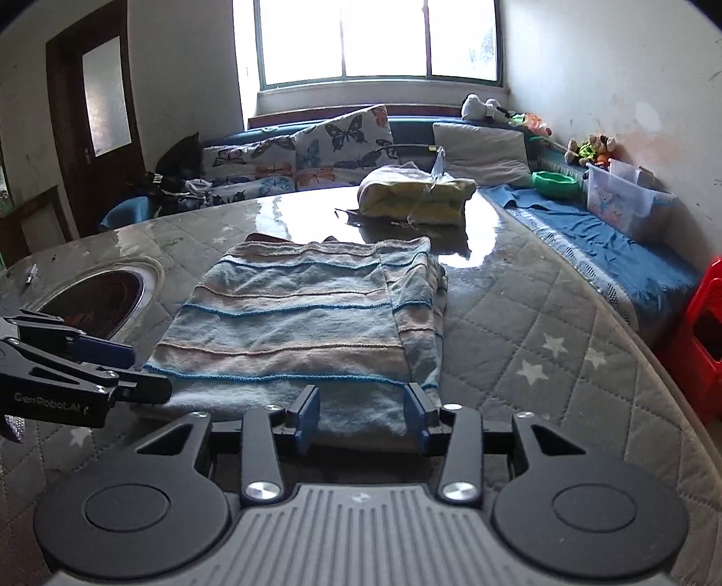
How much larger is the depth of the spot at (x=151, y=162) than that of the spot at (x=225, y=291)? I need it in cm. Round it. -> 160cm.
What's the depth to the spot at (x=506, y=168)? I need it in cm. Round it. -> 174cm.
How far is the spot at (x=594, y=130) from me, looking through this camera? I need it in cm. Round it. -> 144cm.
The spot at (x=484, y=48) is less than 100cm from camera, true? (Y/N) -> N.
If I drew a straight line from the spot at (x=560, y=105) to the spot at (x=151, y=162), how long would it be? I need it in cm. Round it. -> 290cm.
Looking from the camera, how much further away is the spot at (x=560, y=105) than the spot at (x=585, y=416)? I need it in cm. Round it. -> 150cm.
